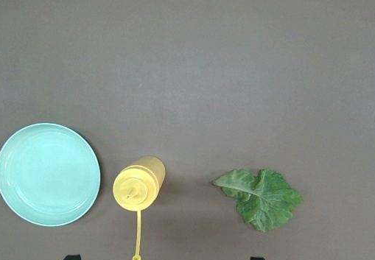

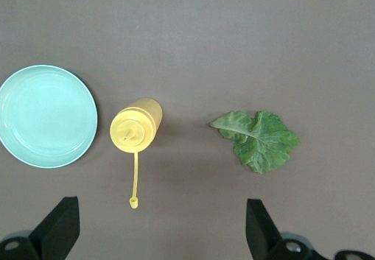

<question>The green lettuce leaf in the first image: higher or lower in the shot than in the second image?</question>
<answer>lower</answer>
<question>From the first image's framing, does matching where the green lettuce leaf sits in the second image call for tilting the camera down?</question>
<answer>yes</answer>
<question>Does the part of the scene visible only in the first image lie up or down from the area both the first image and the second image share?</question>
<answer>up</answer>
